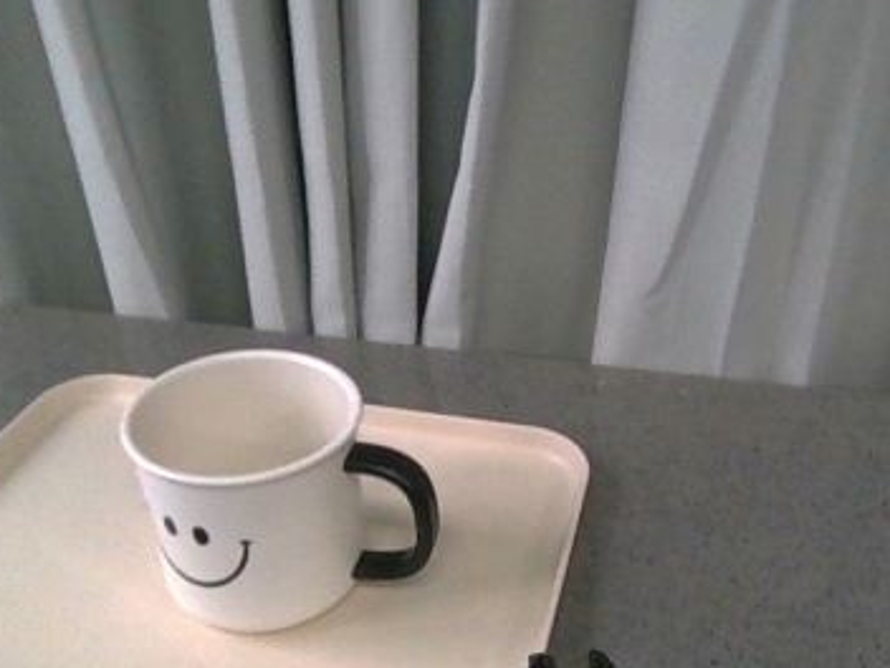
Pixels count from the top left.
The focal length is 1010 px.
From which side should air be blown at the mug to move it toward the photo's middle, left or right? Answer: left
Scanning the image column by column from left to right, which do you reach first, the mug or the handle? Answer: the mug
